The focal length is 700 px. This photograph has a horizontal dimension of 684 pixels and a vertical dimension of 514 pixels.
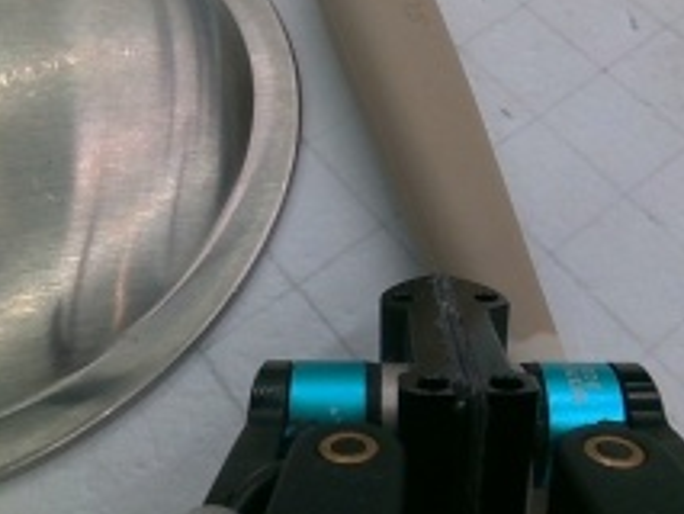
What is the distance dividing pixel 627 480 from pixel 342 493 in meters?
0.027

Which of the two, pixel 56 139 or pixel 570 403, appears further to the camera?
pixel 56 139

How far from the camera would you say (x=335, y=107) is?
0.466ft

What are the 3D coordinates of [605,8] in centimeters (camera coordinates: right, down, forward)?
(5.8, -5.4, 15.3)

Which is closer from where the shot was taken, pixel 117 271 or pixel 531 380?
pixel 531 380

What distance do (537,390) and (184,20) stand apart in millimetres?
115

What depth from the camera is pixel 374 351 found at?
0.378ft

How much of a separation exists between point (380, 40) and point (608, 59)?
2.05 inches

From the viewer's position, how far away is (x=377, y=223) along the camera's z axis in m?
0.128

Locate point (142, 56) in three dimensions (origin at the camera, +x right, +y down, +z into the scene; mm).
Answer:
(-40, -40, 145)

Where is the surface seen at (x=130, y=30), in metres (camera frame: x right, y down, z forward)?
(-0.043, -0.046, 0.148)

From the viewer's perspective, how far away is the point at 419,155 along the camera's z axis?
0.112 metres

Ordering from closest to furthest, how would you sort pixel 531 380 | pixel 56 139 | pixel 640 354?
pixel 531 380, pixel 640 354, pixel 56 139

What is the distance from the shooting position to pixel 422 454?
7.3cm

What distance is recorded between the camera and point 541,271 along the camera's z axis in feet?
0.398

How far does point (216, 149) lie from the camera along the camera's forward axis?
5.26 inches

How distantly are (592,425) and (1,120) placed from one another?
118 mm

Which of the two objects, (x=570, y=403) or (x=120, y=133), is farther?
(x=120, y=133)

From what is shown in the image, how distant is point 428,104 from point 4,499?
9.2cm

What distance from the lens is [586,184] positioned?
0.130m

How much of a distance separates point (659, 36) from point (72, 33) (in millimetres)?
123

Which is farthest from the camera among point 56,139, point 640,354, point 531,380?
point 56,139

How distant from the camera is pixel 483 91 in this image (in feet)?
0.468
